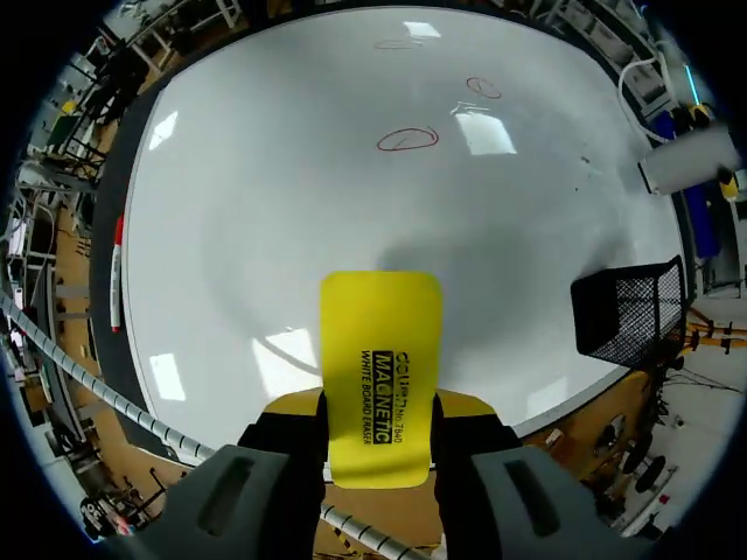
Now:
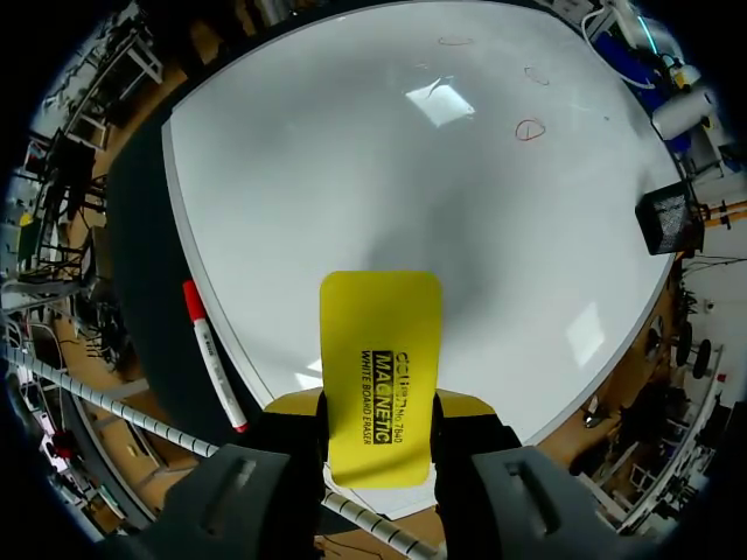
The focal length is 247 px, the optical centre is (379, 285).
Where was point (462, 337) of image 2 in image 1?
[222, 326]
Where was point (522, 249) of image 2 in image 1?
[304, 268]
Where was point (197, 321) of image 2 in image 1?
[116, 246]
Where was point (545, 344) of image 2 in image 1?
[304, 382]
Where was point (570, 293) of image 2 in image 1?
hidden
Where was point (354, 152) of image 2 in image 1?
[220, 150]
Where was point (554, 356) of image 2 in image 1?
hidden
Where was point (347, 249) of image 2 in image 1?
[183, 225]
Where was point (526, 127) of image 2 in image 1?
[404, 137]
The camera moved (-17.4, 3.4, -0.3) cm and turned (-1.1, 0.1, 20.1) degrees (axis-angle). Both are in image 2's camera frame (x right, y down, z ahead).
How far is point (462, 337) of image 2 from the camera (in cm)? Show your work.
Match in image 1: (222, 326)
Lens distortion: too large to triangulate
Estimated depth ≈ 17.6 cm
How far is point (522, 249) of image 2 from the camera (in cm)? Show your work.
Match in image 1: (304, 268)
Lens distortion: too large to triangulate
Estimated depth ≈ 17.7 cm
